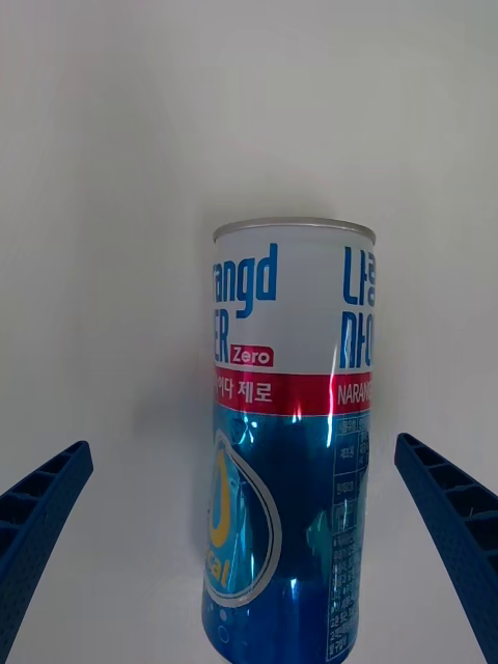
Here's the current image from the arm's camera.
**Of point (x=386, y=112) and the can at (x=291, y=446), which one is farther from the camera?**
point (x=386, y=112)

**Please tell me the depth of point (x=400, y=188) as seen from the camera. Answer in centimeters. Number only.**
16.7

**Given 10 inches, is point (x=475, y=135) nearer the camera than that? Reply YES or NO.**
YES

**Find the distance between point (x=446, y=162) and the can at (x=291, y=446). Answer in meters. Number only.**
0.138

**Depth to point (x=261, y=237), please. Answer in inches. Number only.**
4.4

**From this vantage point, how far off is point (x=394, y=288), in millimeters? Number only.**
165

